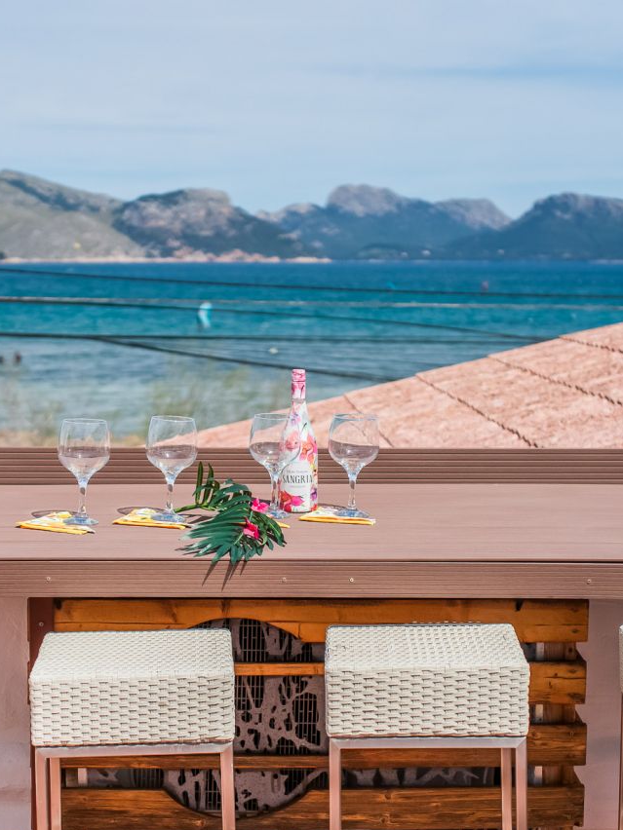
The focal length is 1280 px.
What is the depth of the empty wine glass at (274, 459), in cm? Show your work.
Edge pixels: (274, 412), (274, 518)
True size ≈ 18.8 cm
Size in the image = 518 − 412 = 106 px
Distance from the camera = focal length × true size ÷ size in the image = 1280 × 18.8 ÷ 106 = 227.0 cm
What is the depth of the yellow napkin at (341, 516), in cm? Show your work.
Edge pixels: (300, 516), (375, 520)
True size ≈ 13.2 cm
Size in the image = √((375 − 300)² + (520 − 516)²) = 75 px
Distance from the camera = focal length × true size ÷ size in the image = 1280 × 13.2 ÷ 75 = 225.3 cm
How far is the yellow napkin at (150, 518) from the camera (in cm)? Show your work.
Edge pixels: (114, 520), (187, 526)
True size ≈ 12.6 cm
Size in the image = √((187 − 114)² + (526 − 520)²) = 73 px
Distance from the camera = focal length × true size ÷ size in the image = 1280 × 12.6 ÷ 73 = 220.9 cm
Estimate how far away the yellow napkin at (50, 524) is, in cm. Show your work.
Edge pixels: (16, 522), (93, 530)
True size ≈ 12.9 cm
Size in the image = √((93 − 16)² + (530 − 522)²) = 77 px
Distance from the camera = focal length × true size ÷ size in the image = 1280 × 12.9 ÷ 77 = 214.4 cm
